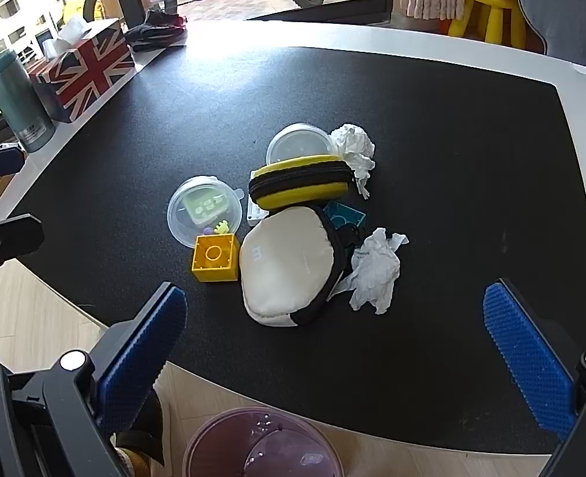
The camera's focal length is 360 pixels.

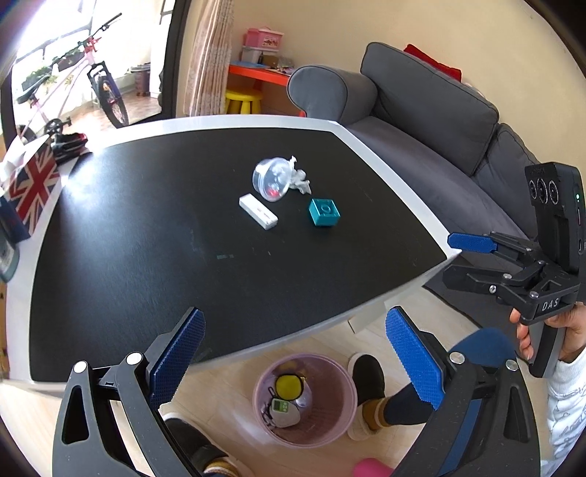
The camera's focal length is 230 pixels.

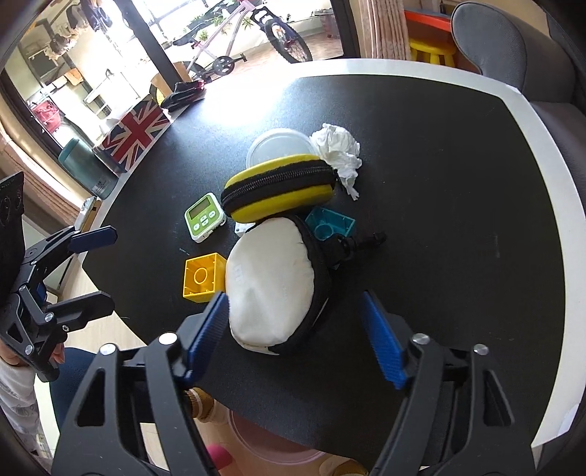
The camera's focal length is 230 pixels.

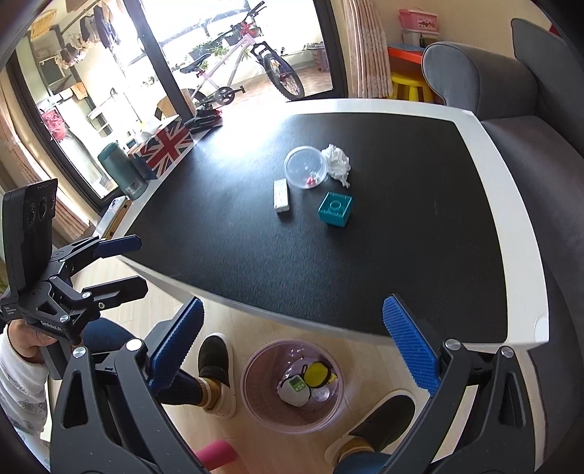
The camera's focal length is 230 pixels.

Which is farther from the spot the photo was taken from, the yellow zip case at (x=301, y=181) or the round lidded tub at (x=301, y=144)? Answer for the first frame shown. The round lidded tub, it's more distant.
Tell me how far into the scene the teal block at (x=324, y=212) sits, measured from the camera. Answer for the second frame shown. 29.6 centimeters from the camera.
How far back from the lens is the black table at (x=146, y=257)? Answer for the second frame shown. Around 20.9 centimeters.
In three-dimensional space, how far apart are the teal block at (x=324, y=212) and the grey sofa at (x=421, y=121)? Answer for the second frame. Best guess: 101.3 centimeters.
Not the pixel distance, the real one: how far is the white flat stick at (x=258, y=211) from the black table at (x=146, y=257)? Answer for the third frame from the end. 14.8 centimeters or so.
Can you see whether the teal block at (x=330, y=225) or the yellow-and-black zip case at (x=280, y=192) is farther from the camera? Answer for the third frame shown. The more distant is the teal block.
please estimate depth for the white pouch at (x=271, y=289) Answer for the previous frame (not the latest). I'd estimate 12.7 centimeters.
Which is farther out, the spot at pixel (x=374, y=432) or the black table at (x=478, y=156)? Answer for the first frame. the black table at (x=478, y=156)
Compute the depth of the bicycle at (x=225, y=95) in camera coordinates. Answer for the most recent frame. Around 138.0 centimeters.
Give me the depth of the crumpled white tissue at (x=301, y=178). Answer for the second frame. It's roughly 33.4 centimeters from the lens.
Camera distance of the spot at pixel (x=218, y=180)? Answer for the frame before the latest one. 24.0 centimeters.
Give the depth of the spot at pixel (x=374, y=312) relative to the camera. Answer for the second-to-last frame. Roughly 9.5 centimeters.
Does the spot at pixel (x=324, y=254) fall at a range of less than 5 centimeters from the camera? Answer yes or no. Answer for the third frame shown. No
